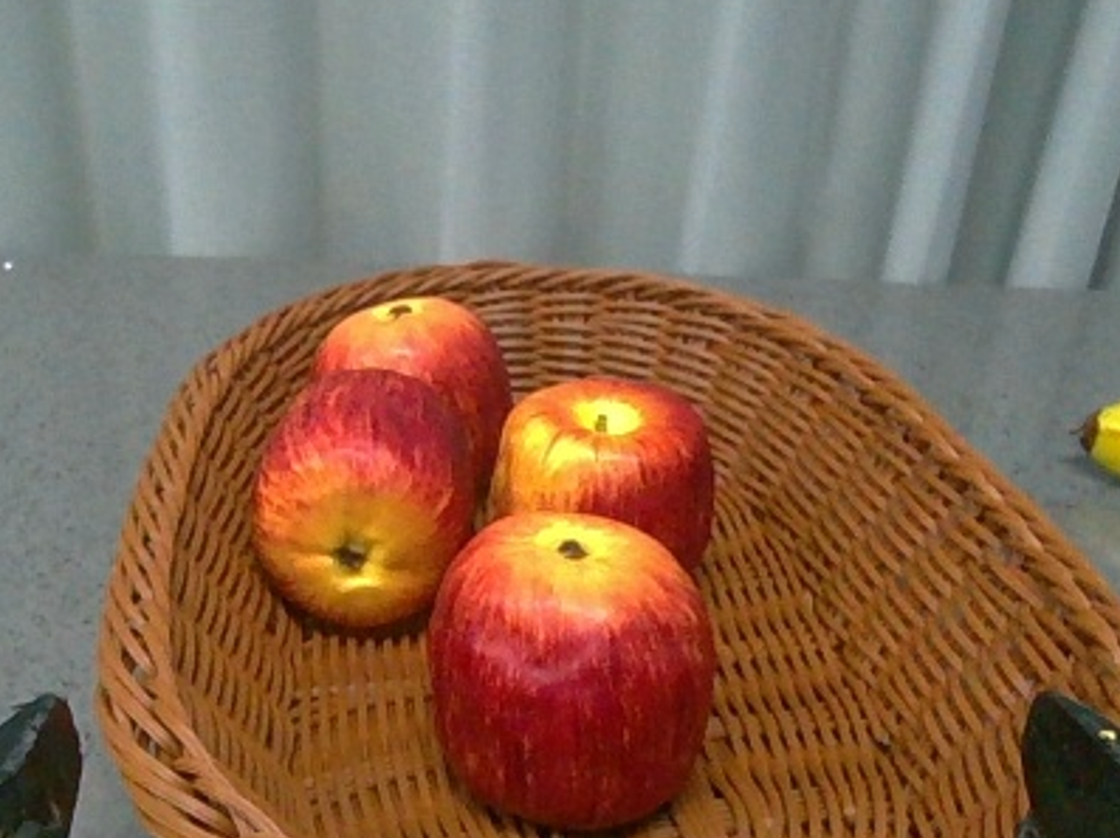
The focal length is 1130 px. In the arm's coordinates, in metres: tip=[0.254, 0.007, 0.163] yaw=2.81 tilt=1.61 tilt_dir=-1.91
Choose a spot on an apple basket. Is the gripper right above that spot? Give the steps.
Apple basket: at (884, 630)
Where the gripper would land: below the picture
Error right in the picture ≈ 0.124 m
Error up in the picture ≈ 0.181 m
Picture right, in the arm's axes = (cos(yaw), sin(yaw)) = (cos(2.81), sin(2.81)) = (-0.946, 0.326)
Picture up, in the arm's axes = (-sin(yaw), cos(yaw)) = (-0.326, -0.946)
Move = error right × picture right + error up × picture up = 0.124 × (-0.946, 0.326) + 0.181 × (-0.326, -0.946) = (-0.176, -0.131) m
Goal = tip + move = (0.254, 0.007) + (-0.176, -0.131) = (0.078, -0.124) m
Distance to move = √((-0.176)² + (-0.131)²) = 0.219 m
Lined up (within 0.02 m)? 0.219 ≥ 0.02, so no
